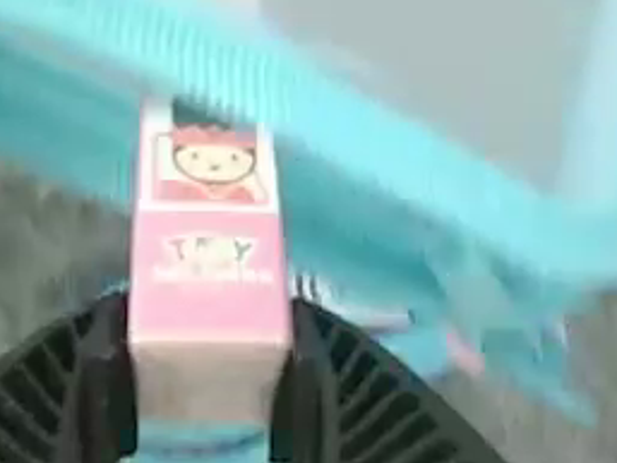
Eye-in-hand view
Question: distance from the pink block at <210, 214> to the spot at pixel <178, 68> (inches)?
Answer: ~0.9 inches

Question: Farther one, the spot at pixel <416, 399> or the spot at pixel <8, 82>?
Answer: The spot at pixel <8, 82> is further away.

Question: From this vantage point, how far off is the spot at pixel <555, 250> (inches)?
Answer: Roughly 5.8 inches from the viewpoint.

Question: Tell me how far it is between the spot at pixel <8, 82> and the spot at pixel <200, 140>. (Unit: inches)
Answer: I'd say 1.4 inches.

